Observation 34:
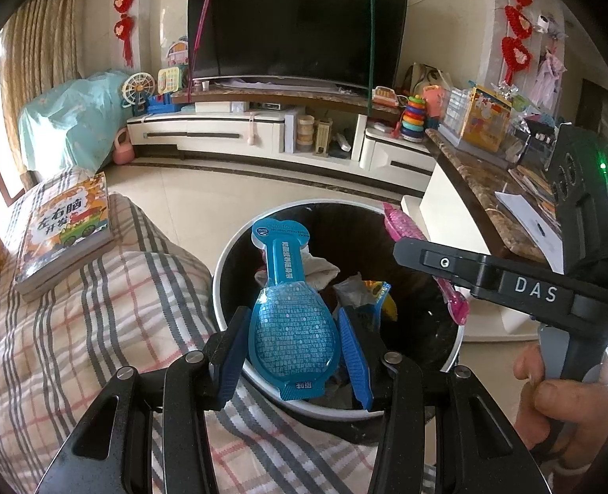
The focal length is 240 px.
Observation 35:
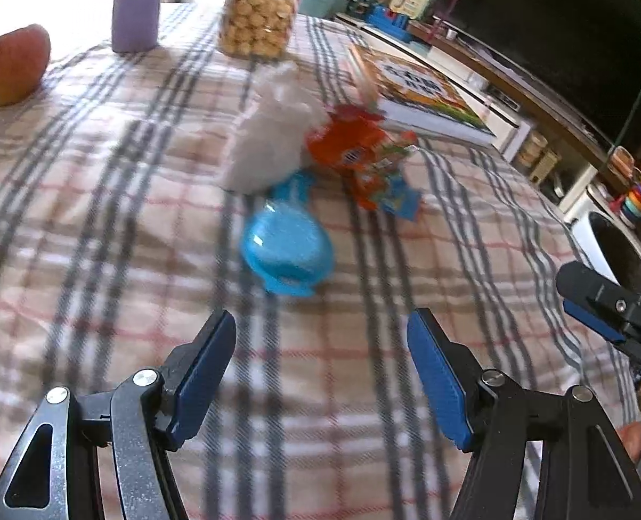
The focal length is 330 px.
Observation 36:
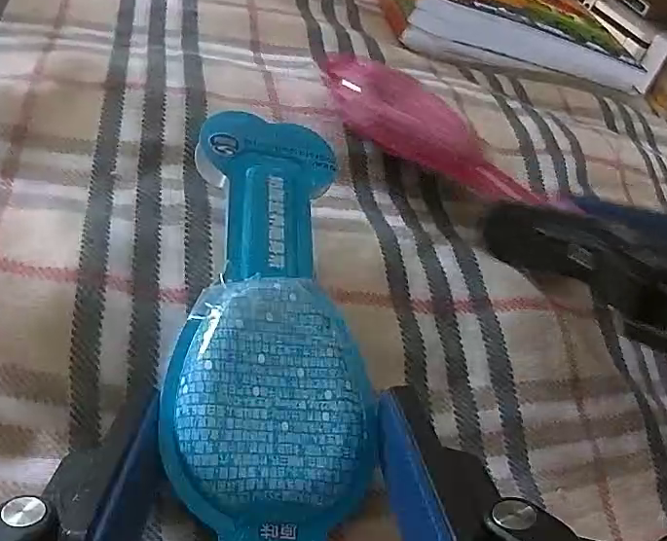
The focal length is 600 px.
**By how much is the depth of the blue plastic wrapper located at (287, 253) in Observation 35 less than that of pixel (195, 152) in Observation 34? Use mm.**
1176mm

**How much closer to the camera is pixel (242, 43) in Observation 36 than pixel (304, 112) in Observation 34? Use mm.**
981mm

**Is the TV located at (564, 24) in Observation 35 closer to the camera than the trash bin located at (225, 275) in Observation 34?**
no

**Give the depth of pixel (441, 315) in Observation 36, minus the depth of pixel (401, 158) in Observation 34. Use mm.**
-939mm

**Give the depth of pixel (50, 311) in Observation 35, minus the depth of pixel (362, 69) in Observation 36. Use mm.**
-74mm

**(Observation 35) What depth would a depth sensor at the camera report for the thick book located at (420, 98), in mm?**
about 324mm

